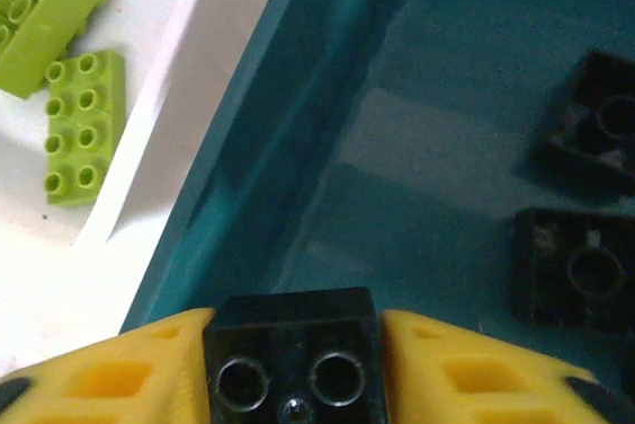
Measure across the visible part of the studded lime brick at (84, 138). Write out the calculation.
Actual size ≈ 6.3 cm
Edges: (84, 54), (84, 203)
Apparent size = 203 − 54 = 149 px
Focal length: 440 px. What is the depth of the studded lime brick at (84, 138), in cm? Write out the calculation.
Depth = focal length × actual size / apparent size = 440 × 6.3 / 149 = 18.6 cm
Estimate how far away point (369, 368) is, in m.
0.08
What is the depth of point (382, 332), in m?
0.09
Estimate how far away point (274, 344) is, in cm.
7.9
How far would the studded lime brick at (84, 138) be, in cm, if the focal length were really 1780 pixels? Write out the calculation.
Depth = focal length × actual size / apparent size = 1780 × 6.3 / 149 = 75.3 cm
